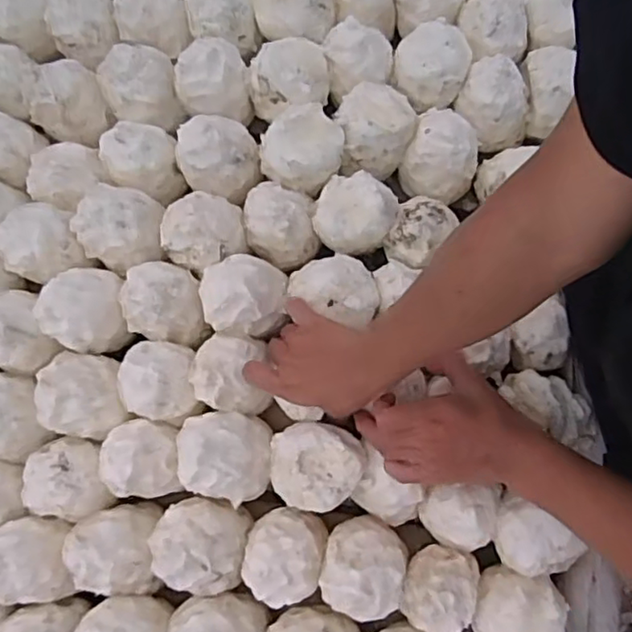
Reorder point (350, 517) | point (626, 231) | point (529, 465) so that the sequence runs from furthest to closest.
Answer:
point (350, 517) > point (529, 465) > point (626, 231)

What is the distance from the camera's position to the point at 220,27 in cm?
68.5

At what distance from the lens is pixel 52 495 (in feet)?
2.067

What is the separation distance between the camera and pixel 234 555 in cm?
62.2

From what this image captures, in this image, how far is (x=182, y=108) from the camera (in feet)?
2.358

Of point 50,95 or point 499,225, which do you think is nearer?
point 499,225

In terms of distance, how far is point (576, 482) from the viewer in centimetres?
48.8

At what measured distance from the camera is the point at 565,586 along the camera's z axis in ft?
1.995

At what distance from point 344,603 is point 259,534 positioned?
10.3 centimetres

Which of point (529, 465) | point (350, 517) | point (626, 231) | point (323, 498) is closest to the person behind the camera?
point (626, 231)

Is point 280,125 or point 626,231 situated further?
point 280,125

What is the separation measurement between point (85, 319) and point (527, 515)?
0.465m

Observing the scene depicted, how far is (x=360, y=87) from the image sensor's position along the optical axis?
66.2 centimetres

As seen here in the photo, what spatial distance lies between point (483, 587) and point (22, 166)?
0.660 meters

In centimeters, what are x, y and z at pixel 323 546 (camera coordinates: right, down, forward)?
(0.9, 22.9, 64.0)

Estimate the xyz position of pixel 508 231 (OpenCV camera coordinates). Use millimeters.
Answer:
(118, -52, 373)

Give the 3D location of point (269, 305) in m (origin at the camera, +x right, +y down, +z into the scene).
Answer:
(-0.047, -0.011, 0.652)

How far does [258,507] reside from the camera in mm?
681

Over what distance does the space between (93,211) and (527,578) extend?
0.556 metres

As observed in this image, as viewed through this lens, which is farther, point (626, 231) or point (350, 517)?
point (350, 517)

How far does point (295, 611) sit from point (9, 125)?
58.9 centimetres

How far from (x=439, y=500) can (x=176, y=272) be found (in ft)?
1.142

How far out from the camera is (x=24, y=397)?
66.8 centimetres
